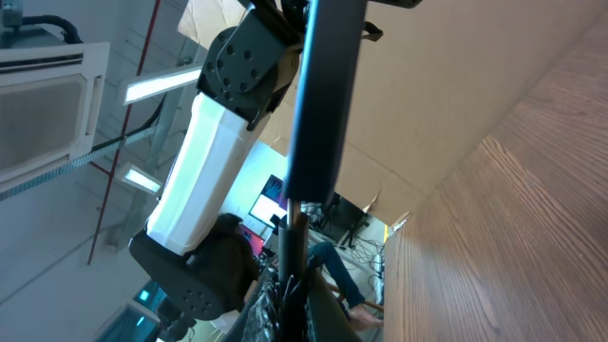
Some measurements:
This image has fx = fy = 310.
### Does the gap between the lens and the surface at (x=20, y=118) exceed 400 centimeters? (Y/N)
N

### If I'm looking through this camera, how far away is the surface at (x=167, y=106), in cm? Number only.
388

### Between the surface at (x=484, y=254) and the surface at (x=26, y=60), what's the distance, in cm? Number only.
242

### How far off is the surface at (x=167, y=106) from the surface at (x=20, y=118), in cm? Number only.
200

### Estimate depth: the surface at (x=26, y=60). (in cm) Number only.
178

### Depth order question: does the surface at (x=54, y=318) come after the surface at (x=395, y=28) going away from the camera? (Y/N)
Y

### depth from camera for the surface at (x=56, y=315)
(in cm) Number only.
418

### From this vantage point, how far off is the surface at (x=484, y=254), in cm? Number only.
55

